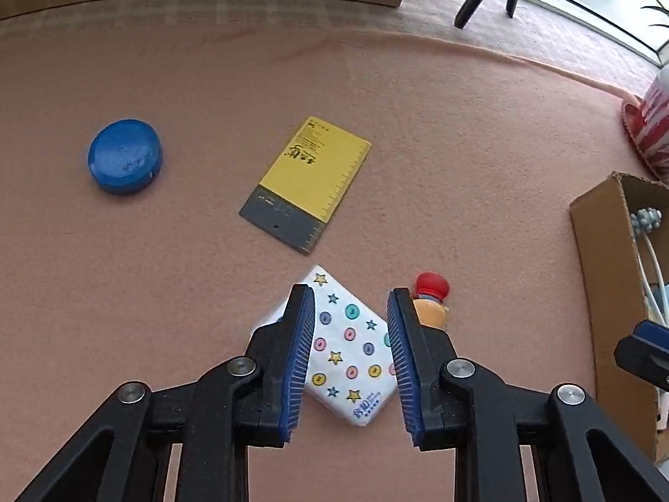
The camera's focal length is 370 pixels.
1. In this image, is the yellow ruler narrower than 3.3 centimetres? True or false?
false
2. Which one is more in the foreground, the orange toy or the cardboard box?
the orange toy
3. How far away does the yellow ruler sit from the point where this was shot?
23.4 centimetres
